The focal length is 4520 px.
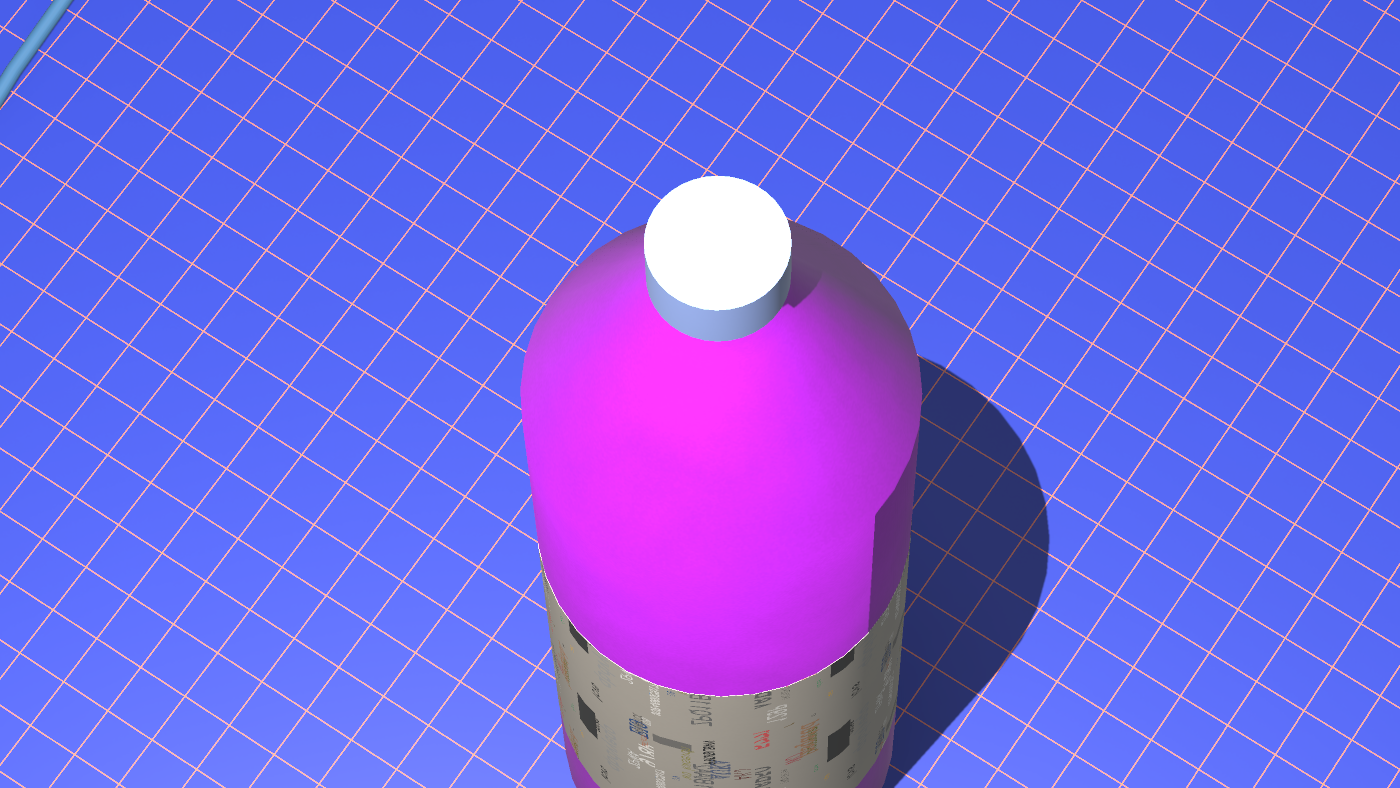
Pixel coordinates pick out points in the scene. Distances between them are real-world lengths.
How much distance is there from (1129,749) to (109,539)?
0.281m

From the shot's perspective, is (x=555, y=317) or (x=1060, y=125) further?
(x=1060, y=125)

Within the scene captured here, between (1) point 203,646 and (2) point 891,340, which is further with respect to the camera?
(1) point 203,646

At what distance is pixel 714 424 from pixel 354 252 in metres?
0.333

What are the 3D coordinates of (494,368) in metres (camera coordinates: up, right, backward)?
(0.007, -0.057, -1.244)

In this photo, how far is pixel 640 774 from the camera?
43.92 inches

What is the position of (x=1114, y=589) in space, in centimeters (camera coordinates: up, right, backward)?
(-5.3, 11.2, -121.7)

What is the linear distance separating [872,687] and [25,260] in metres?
0.303

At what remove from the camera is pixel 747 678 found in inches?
40.66

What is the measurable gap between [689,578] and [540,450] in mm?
43

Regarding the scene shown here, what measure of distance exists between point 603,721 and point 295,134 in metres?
0.250

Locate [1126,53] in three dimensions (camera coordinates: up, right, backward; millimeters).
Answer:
(96, 121, -1279)

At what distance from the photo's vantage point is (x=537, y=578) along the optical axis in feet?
4.003

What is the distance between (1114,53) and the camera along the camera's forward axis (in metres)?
1.279

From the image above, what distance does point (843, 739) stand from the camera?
1106mm

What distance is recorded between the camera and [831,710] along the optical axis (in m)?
1.078

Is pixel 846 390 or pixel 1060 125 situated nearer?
pixel 846 390

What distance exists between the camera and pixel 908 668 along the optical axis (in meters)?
1.209

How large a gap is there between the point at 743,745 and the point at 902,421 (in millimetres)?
130

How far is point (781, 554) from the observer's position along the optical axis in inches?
38.16

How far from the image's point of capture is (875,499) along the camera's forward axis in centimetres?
97.6
